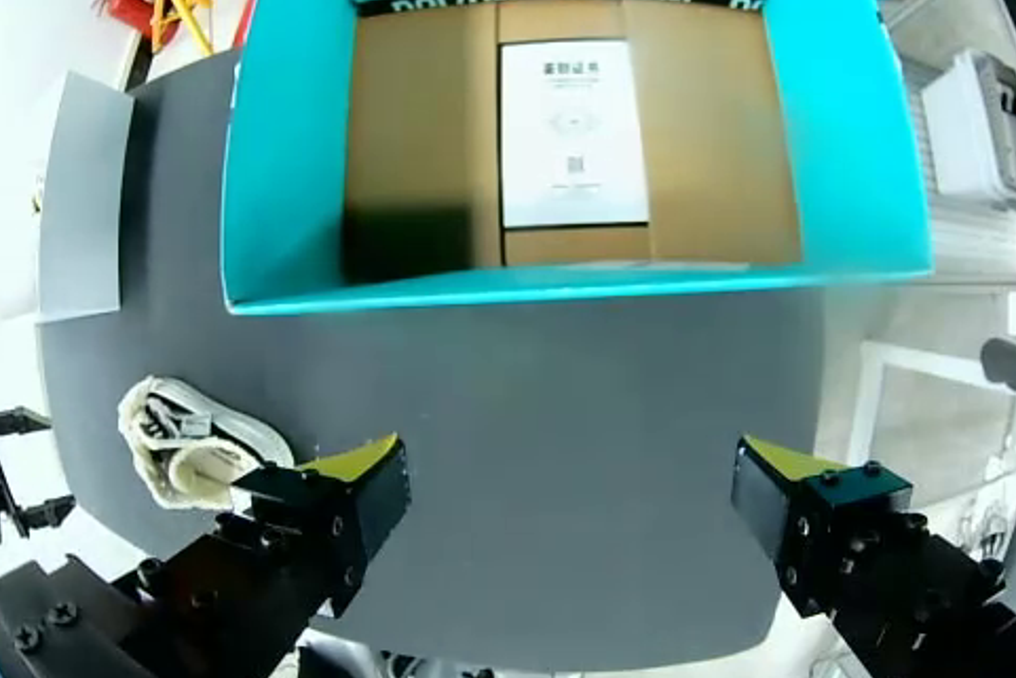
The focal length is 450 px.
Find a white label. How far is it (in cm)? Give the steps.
Location: (575, 170)
Edges: (502, 136), (639, 130)
Span in pixels = √((639 - 502)² + (136 - 130)²) = 137 px
Real span ≈ 11.2 cm
Distance from the camera = focal length · real span / span in pixels = 450 · 11.2 / 137 = 36.8 cm
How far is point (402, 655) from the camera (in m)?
0.354
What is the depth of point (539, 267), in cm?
34.6
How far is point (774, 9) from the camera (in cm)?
31.5
